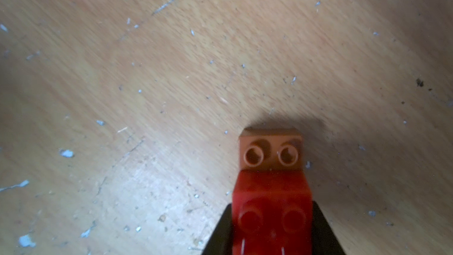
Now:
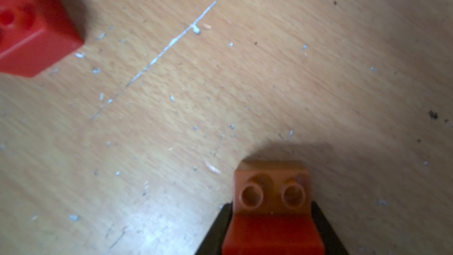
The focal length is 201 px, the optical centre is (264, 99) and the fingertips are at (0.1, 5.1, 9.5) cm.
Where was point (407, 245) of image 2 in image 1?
[375, 185]
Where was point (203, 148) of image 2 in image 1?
[216, 81]
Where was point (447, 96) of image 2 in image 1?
[435, 68]
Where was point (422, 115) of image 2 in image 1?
[411, 81]
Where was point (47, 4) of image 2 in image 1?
out of view
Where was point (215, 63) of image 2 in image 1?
[234, 6]
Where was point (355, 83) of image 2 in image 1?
[357, 44]
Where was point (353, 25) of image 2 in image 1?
out of view
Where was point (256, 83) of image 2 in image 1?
[269, 30]
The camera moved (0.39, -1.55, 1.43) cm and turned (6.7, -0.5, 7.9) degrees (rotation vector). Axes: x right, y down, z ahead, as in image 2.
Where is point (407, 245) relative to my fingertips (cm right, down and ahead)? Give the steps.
Same point in image 1: (375, 185)
Lens distortion: small
With the camera's turn undone = (375, 185) rotated by (-6.7, 0.5, -7.9) degrees = (397, 197)
Disparity in y = 197 - 245 = -48 px
Pixels from centre = 197 - 99 = 98 px
Depth = (focal length * move down - pixels from centre * move ahead) / disparity = (201 * (-1.55) - 98 * 1.43) / (-48) = (-311.55 - 140.14) / (-48) = -451.69 / (-48) = 9.4 cm
Right of the camera: about 6.7 cm
Down from the camera: about 6.4 cm
Offset = (right, down, depth) - fingertips = (6.7, 6.4, 9.4) - (0.1, 5.1, 9.5) = (6.6, 1.3, -0.1) cm
If I closed now, would that point be between the fingertips? no
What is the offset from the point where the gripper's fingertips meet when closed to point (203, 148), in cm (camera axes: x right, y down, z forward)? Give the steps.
Same point in image 1: (216, 81)
Lens distortion: small, but non-square pixels can throw off triangulation
Depth: about 10.1 cm
Right of the camera: about -3.1 cm
Down from the camera: about 2.3 cm
Offset = (right, down, depth) - fingertips = (-3.1, 2.3, 10.1) - (0.1, 5.1, 9.5) = (-3.2, -2.8, 0.6) cm
If I closed now, would that point be between the fingertips? no
